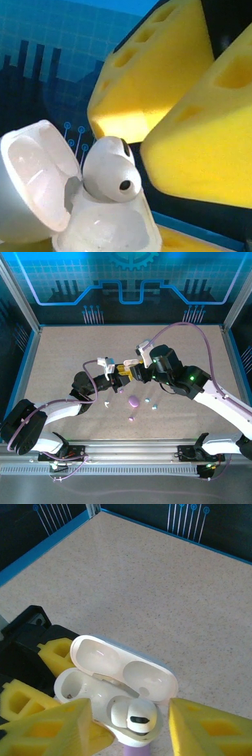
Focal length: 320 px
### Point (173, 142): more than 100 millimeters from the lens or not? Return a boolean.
false

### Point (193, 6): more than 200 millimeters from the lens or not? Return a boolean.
false

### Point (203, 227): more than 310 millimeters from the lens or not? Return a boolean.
true

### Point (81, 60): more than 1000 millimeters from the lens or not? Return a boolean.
false

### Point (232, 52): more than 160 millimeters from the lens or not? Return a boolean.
false

